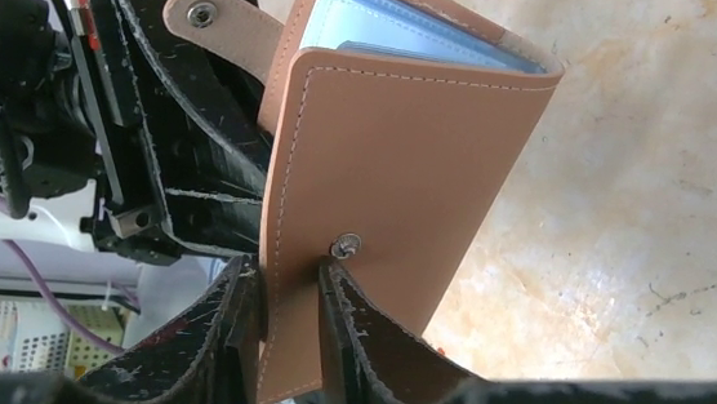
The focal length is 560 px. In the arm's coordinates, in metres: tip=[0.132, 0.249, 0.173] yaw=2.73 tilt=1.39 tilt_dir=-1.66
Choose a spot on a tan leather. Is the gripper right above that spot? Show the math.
Tan leather: pixel (239, 36)
Going straight down, the gripper lands at: (419, 281)
Offset right in the picture ≈ -0.027 m
Offset up in the picture ≈ 0.085 m
Picture right, in the arm's axes = (cos(yaw), sin(yaw)) = (cos(2.73), sin(2.73)) = (-0.916, 0.400)
Picture up, in the arm's axes = (-sin(yaw), cos(yaw)) = (-0.400, -0.916)
Move = offset right × picture right + offset up × picture up = -0.027 × (-0.916, 0.400) + 0.085 × (-0.400, -0.916) = (-0.009, -0.089) m
New position = tip + move = (0.132, 0.249) + (-0.009, -0.089) = (0.123, 0.160) m
Length of the move = √((-0.009)² + (-0.089)²) = 0.089 m
Lined up (within 0.02 m)? 0.089 ≥ 0.02, so no
